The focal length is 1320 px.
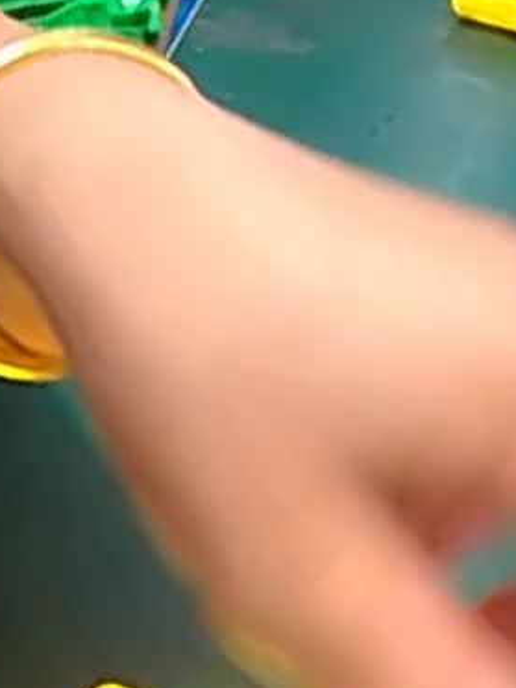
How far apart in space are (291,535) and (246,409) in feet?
0.054

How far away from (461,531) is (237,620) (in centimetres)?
3.1

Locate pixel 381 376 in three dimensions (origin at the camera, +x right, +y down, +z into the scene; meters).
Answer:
(0.015, 0.004, 0.162)

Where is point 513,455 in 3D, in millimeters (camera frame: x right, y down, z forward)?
(30, 13, 157)

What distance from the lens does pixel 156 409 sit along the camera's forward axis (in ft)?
0.566

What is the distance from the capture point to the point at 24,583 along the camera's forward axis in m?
0.333

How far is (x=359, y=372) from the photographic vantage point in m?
0.163

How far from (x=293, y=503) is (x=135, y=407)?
0.082ft

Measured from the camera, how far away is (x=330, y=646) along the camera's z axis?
0.559 ft

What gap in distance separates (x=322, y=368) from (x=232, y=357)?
0.038 ft

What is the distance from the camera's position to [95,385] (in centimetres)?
18.0

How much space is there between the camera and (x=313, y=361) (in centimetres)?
16.5

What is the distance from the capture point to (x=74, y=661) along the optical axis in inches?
12.89

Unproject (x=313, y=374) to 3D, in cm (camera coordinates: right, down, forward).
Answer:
(0.7, 0.4, 16.4)

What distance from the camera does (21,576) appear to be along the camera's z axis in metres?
0.334

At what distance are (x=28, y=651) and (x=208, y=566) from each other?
0.538 feet

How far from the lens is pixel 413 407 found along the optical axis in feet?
0.524
